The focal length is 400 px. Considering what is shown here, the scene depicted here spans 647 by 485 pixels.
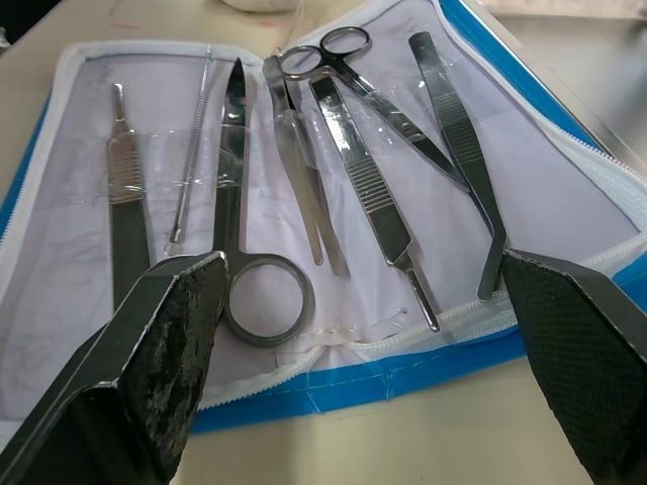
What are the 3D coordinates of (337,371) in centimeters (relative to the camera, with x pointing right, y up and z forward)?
(0.3, -3.0, 9.2)

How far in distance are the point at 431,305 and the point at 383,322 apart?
0.044ft

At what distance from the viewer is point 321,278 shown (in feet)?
0.35

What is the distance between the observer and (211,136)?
0.14m

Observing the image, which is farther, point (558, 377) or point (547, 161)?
point (547, 161)

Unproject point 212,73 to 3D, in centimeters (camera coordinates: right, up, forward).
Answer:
(-4.7, 7.0, 16.5)

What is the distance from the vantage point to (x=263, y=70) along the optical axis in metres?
0.17

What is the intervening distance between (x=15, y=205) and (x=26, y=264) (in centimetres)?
2.4

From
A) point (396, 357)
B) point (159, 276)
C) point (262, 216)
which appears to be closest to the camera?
point (159, 276)

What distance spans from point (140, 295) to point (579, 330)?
0.08m

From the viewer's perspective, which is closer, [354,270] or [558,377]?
[558,377]

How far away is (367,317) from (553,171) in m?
0.08

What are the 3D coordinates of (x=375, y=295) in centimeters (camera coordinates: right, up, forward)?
(1.3, -1.4, 10.3)

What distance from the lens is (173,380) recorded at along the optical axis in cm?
6.6

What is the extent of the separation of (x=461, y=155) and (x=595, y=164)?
1.73 inches

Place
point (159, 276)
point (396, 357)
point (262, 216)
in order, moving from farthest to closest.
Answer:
1. point (262, 216)
2. point (396, 357)
3. point (159, 276)

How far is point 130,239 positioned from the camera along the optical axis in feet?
0.35

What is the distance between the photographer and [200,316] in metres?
0.08

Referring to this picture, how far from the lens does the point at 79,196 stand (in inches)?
4.61

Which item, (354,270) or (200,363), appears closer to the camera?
(200,363)

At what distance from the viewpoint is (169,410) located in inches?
2.57

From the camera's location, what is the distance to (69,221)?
0.11m
